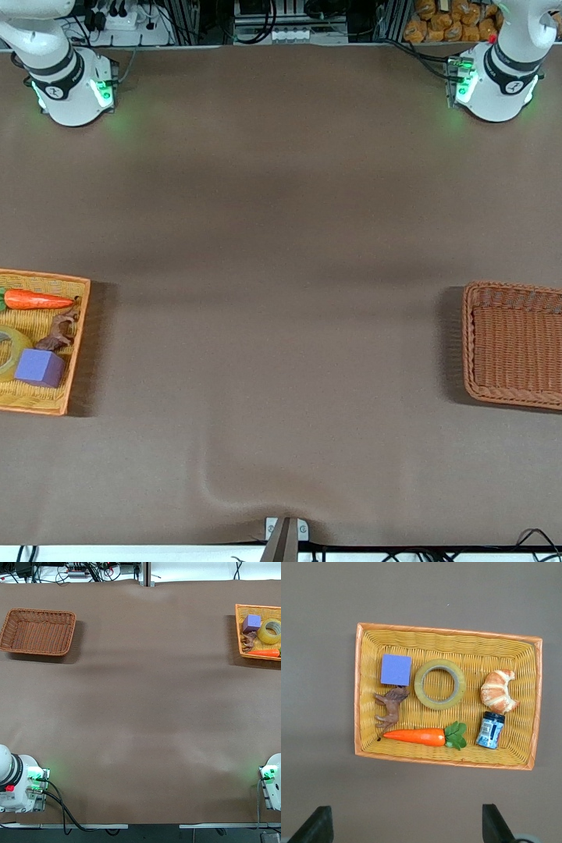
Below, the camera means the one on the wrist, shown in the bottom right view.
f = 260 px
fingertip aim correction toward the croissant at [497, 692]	172 mm right, 66 mm up
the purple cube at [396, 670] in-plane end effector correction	46 mm left, 111 mm up
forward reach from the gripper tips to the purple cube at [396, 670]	384 mm
